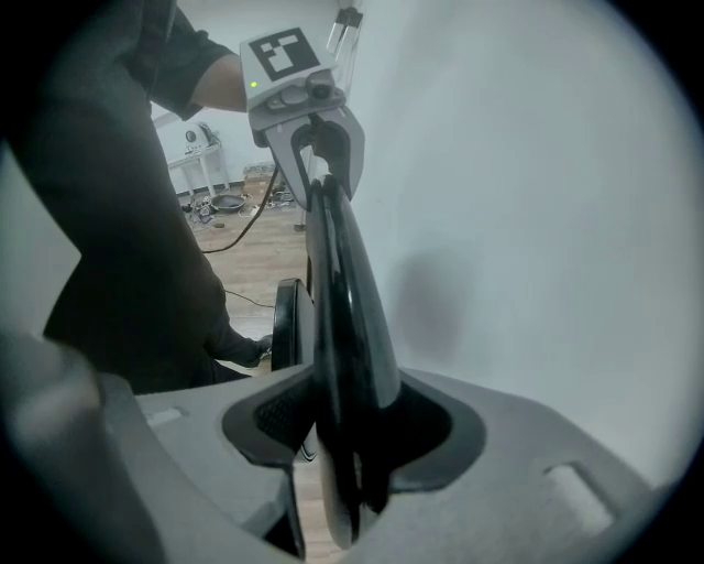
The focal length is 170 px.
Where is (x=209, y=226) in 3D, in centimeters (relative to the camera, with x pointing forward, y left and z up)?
(145.5, 164.7, 64.3)

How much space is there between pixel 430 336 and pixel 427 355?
3.9cm

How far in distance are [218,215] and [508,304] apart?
8.107ft

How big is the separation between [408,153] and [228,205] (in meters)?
2.217

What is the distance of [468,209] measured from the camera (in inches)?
7.37

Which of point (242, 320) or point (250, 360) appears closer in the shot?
point (250, 360)

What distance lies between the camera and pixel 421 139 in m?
0.257

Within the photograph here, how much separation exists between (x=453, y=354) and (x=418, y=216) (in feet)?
0.831

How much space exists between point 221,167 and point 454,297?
3.011 meters

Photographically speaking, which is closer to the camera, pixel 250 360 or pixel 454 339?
pixel 454 339

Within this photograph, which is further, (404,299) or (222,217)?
(222,217)

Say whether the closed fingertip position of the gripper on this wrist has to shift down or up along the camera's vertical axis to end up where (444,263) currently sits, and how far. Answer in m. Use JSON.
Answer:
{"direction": "up", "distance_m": 0.083}

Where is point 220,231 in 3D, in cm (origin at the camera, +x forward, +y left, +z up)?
(142.3, 142.5, 54.3)

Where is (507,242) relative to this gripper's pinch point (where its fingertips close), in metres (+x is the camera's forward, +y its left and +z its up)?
(0.030, -0.170, 0.096)

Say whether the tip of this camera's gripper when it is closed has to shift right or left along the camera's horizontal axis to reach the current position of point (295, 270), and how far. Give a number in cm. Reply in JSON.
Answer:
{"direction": "left", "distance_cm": 47.7}

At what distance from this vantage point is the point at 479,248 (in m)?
0.175

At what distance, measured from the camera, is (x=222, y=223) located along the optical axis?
1.507 m

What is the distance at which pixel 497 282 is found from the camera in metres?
0.151

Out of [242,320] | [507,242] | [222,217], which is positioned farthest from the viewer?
[222,217]

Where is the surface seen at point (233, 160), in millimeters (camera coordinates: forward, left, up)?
(1681, 1701, 1722)

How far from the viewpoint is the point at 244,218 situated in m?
1.592

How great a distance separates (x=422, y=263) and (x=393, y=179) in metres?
0.262

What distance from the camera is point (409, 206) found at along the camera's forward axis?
0.328m

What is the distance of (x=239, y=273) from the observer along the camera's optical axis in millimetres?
1173

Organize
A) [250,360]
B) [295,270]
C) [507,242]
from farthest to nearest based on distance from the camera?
[295,270] → [250,360] → [507,242]

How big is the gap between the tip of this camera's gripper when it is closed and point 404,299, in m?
0.283

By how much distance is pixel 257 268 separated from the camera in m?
1.235
